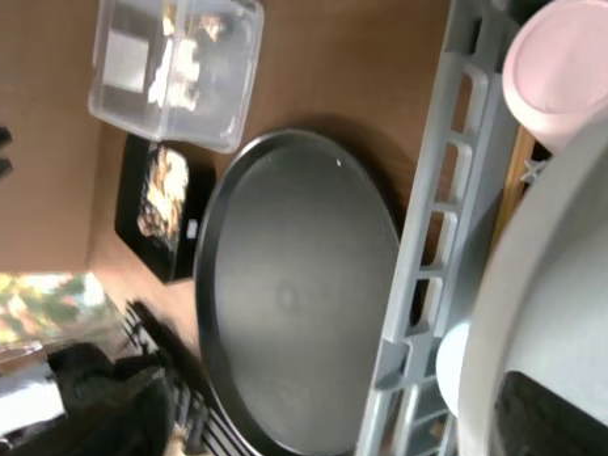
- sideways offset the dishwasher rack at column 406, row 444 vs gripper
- 4.8 cm right, approximately.
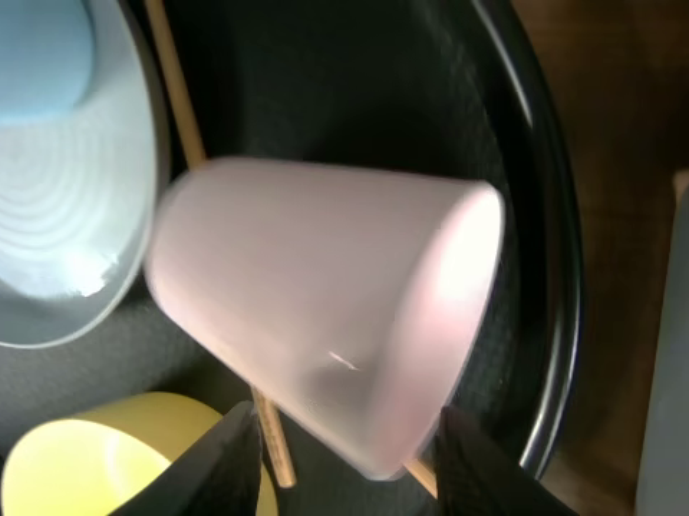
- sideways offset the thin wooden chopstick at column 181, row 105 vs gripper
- 6.2 cm left, approximately.
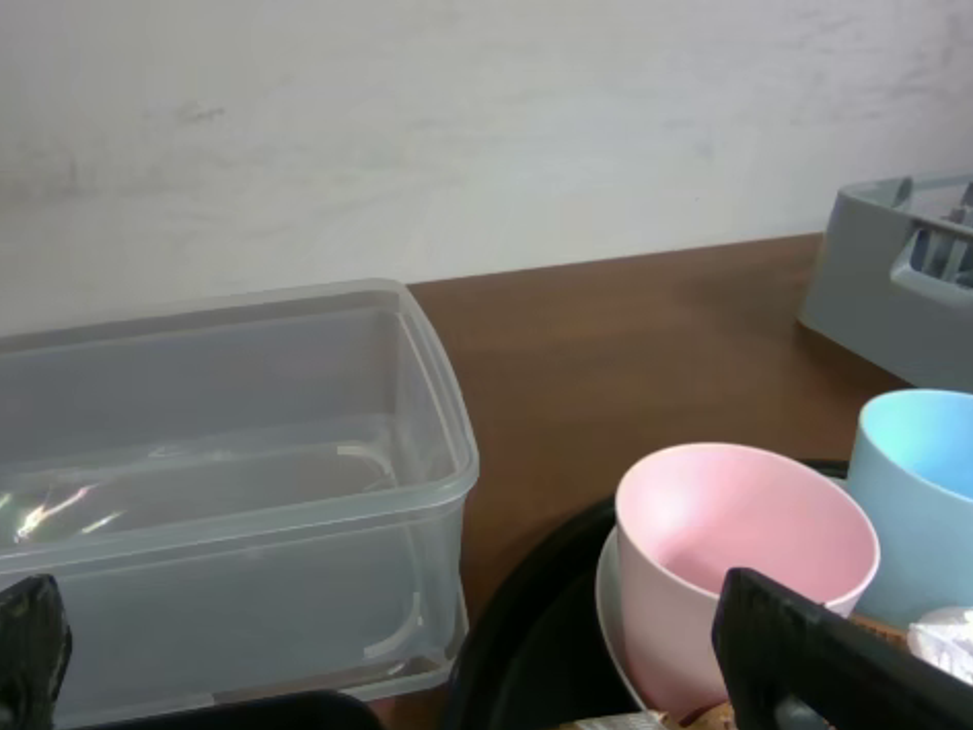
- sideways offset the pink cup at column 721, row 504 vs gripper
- 12.4 cm right, approximately.
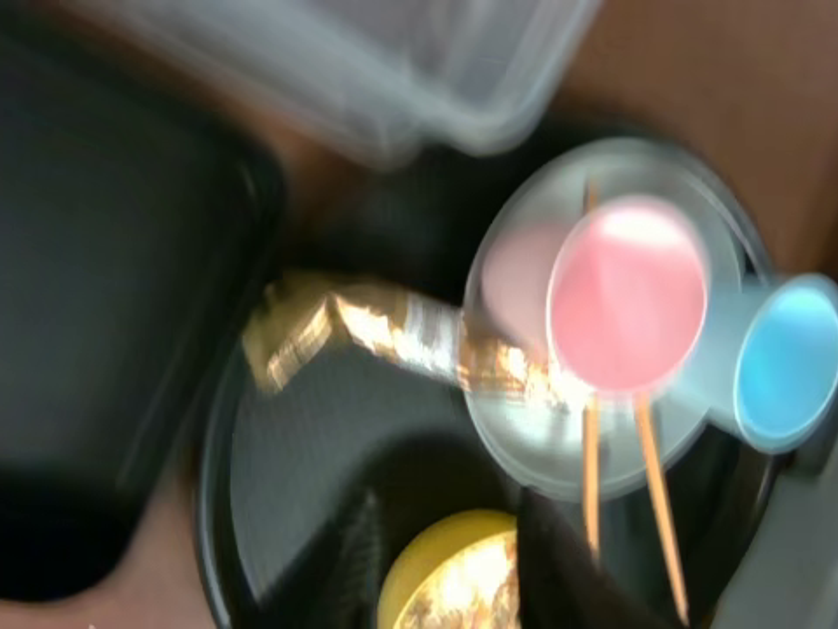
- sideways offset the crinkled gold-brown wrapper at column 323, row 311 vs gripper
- 4.9 cm left, approximately.
